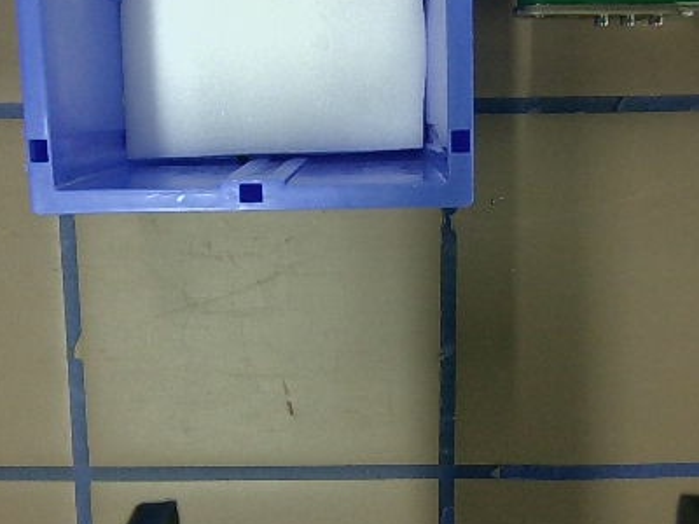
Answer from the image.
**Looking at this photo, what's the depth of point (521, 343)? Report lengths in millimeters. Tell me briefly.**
It's roughly 513 millimetres from the lens.

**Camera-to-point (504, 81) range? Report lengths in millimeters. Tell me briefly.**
481 millimetres, roughly.

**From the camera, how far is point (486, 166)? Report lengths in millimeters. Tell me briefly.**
I'd estimate 493 millimetres.

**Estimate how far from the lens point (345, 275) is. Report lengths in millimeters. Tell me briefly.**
Depth: 509 millimetres.

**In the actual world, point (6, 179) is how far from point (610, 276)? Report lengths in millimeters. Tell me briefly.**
Best guess: 382 millimetres.

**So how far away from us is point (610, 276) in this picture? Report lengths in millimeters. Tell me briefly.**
Its depth is about 502 millimetres.

